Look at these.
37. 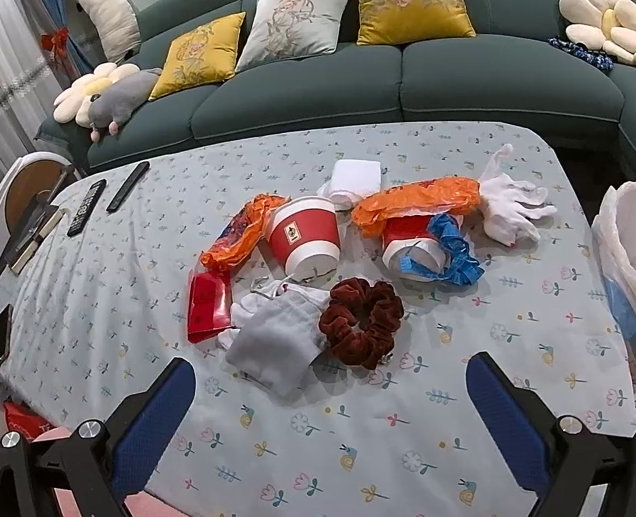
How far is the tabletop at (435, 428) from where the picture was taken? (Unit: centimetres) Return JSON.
{"result_cm": 22.2}
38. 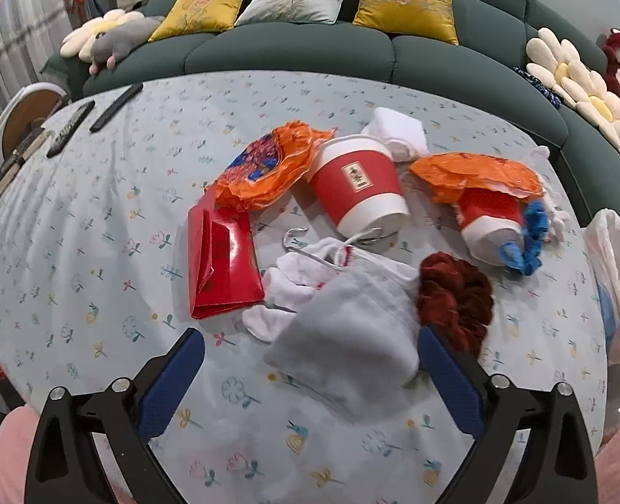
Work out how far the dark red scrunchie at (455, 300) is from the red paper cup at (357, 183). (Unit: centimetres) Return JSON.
{"result_cm": 10.9}
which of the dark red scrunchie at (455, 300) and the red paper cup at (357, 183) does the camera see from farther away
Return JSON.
{"result": "red paper cup"}
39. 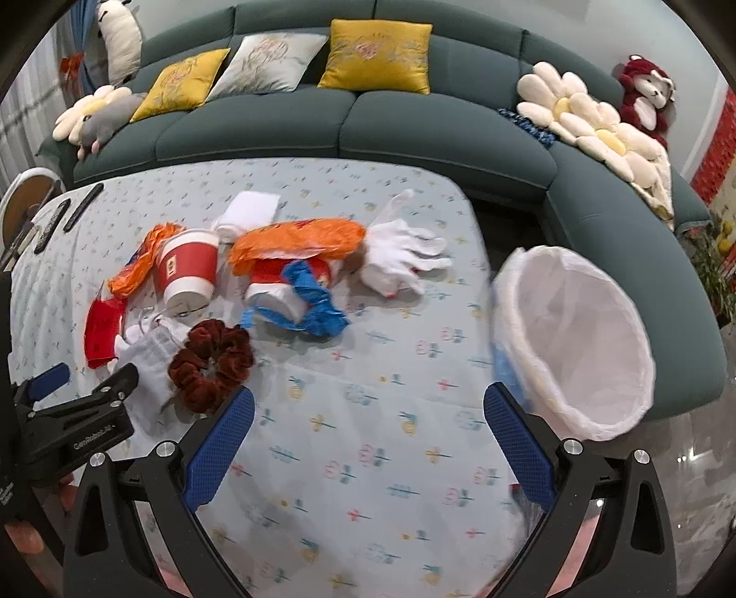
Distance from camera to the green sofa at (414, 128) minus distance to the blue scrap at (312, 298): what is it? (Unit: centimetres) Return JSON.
{"result_cm": 47.1}
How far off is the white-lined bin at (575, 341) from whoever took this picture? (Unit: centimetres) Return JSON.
{"result_cm": 37.5}
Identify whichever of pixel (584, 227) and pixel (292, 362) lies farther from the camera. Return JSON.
{"result": "pixel (584, 227)"}
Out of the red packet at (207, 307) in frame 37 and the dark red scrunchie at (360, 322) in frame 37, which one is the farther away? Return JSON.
{"result": "red packet"}
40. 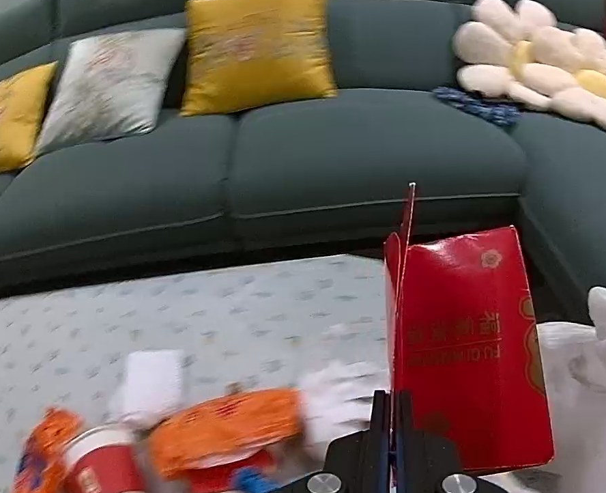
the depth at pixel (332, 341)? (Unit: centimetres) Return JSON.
{"result_cm": 43.9}
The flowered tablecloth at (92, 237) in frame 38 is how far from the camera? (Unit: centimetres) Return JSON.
{"result_cm": 20.9}
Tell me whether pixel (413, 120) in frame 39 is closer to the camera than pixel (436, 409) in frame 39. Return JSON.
{"result": false}
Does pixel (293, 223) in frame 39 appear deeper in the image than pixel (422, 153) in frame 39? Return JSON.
{"result": false}
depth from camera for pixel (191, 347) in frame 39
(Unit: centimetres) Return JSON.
{"result_cm": 20.3}
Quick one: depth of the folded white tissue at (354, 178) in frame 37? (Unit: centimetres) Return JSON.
{"result_cm": 40.8}
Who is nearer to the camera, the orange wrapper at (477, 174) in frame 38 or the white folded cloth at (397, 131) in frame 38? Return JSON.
{"result": "orange wrapper"}
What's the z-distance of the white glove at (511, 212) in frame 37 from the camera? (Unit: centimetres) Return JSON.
{"result_cm": 29.7}
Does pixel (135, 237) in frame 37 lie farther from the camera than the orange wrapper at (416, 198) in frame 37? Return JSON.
{"result": true}
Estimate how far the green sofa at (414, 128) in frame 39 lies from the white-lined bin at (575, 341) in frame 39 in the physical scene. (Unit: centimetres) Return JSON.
{"result_cm": 69.0}
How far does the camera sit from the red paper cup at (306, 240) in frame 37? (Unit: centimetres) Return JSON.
{"result_cm": 33.6}
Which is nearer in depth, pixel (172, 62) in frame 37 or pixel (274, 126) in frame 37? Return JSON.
{"result": "pixel (274, 126) in frame 37"}
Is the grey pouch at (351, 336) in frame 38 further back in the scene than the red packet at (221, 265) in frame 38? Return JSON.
{"result": false}
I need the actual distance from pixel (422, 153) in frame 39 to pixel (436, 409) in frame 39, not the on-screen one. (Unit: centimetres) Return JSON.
{"result_cm": 73.4}
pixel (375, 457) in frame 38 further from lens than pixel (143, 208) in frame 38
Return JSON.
{"result": false}
